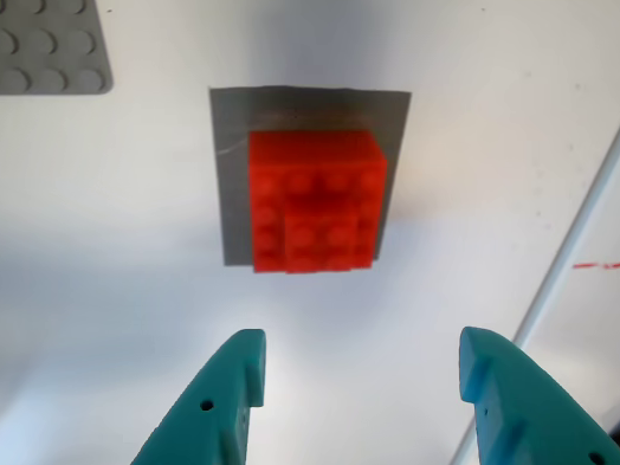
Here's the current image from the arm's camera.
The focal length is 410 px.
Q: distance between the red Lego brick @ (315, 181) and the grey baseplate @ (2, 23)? The vector from the red Lego brick @ (315, 181) to the grey baseplate @ (2, 23) has a length of 7 cm.
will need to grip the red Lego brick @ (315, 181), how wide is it The red Lego brick @ (315, 181) is roughly 3 cm across.
